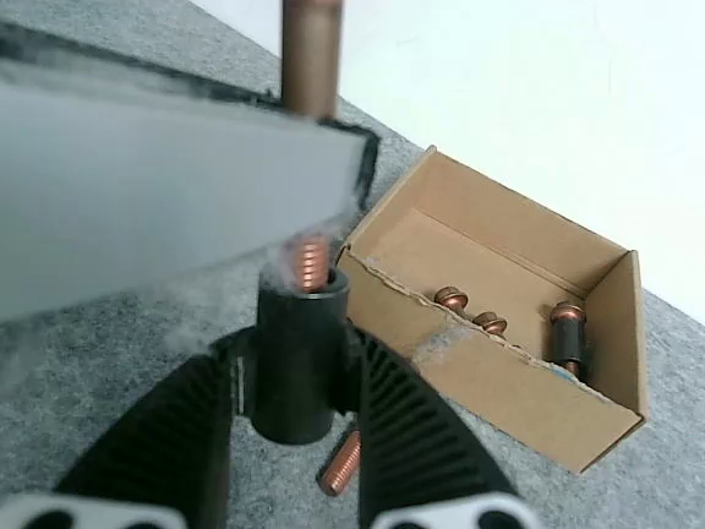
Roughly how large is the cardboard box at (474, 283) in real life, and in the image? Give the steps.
True size ≈ 15.0 cm
Endpoints: (365, 217), (645, 387)
Size in the image = √((645 − 365)² + (387 − 217)²) = 328 px
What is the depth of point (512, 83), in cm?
43.7
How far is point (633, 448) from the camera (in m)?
0.289
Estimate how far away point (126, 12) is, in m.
0.512
